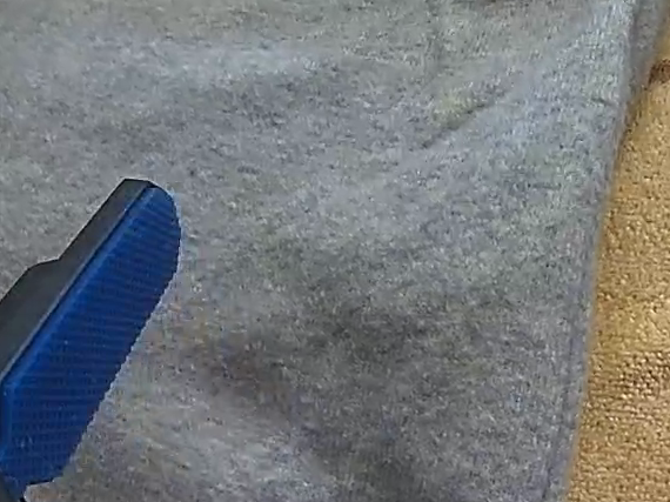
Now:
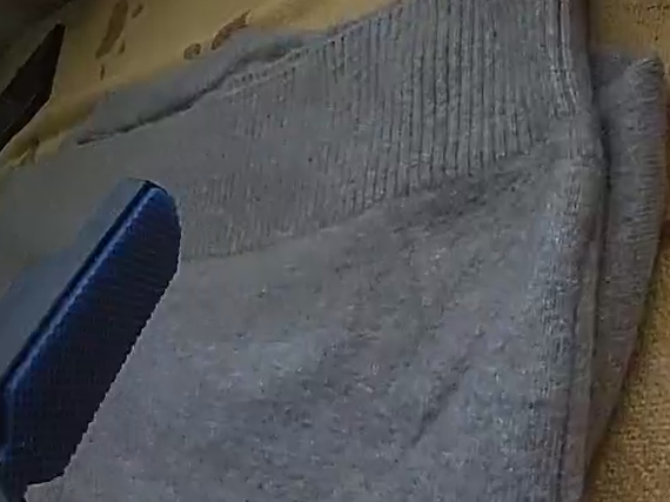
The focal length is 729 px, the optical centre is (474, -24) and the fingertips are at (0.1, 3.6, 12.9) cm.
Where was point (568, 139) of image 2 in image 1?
out of view
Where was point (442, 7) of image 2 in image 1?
out of view
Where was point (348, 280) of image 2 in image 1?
[361, 18]
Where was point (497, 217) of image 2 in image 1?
[529, 9]
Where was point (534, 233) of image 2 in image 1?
[578, 19]
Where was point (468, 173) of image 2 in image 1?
out of view
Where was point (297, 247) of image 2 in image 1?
out of view
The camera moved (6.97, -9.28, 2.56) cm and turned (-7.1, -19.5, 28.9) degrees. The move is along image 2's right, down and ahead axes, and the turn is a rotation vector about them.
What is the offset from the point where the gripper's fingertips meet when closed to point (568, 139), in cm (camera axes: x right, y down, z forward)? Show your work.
Match in image 1: out of view, so can't triangulate
Depth by eye ≈ 14.6 cm
Right of the camera = (x − centre x) × depth / focal length = (568 − 474) × 14.6 / 729 = 1.9 cm
Down from the camera = (y − centre y) × depth / focal length = (139 − (-24)) × 14.6 / 729 = 3.3 cm
Offset = (right, down, depth) − fingertips = (1.9, 3.3, 14.6) − (0.1, 3.6, 12.9) = (1.8, -0.3, 1.7) cm
If I closed now, would that point be between the fingertips? no
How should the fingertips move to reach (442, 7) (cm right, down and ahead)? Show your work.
Match in image 1: out of view, so can't triangulate
Depth by eye ≈ 20.6 cm
Right of the camera = (x − centre x) × depth / focal length = (442 − 474) × 20.6 / 729 = -0.9 cm
Down from the camera = (y − centre y) × depth / focal length = (7 − (-24)) × 20.6 / 729 = 0.9 cm
Offset = (right, down, depth) − fingertips = (-0.9, 0.9, 20.6) − (0.1, 3.6, 12.9) = (-1.0, -2.7, 7.7) cm
If I closed now, would that point be between the fingertips? no
